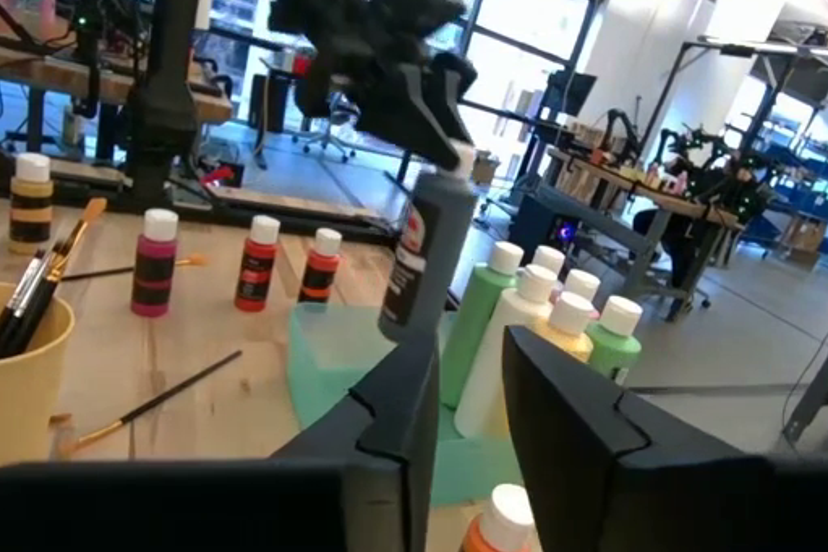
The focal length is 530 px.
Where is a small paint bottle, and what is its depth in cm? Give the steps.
Pixel: (260, 245)
Edges: (248, 312), (266, 216)
Apparent size = √((266 - 248)² + (312 - 216)²) = 98 px
Physical size ≈ 10.4 cm
Distance = focal length × physical size / apparent size = 530 × 10.4 / 98 = 56.2 cm
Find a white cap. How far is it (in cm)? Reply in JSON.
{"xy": [507, 518], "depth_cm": 25.9}
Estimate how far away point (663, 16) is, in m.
4.863
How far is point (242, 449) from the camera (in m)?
0.382
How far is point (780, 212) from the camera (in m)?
5.287
